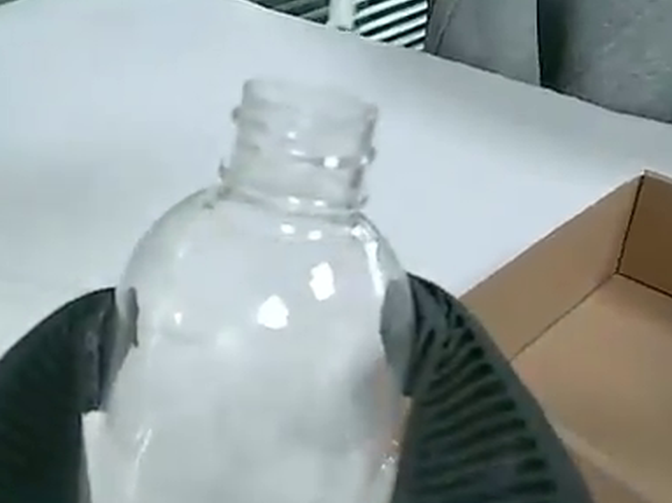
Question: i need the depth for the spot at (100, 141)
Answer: roughly 18.7 inches

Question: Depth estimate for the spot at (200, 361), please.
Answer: roughly 4.5 inches

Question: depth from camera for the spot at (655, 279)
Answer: roughly 14.2 inches

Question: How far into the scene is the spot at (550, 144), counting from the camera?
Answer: roughly 19.1 inches

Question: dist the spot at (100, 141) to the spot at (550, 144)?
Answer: roughly 10.6 inches

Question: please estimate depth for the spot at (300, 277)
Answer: roughly 4.4 inches

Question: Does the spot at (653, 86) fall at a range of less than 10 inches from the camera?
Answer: no

